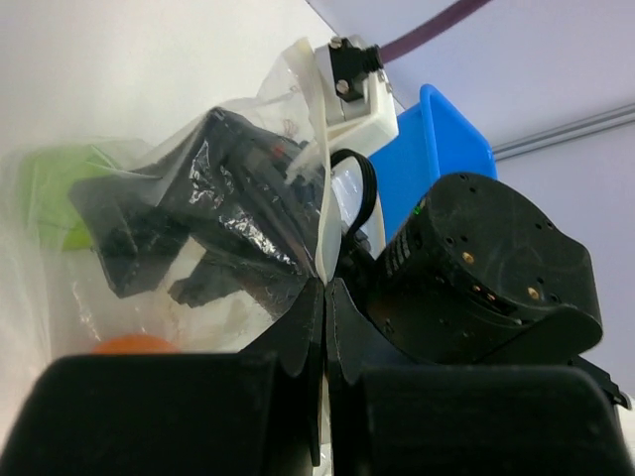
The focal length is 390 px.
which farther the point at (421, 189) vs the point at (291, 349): The point at (421, 189).
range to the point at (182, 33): 384 mm.
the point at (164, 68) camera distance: 359 mm.
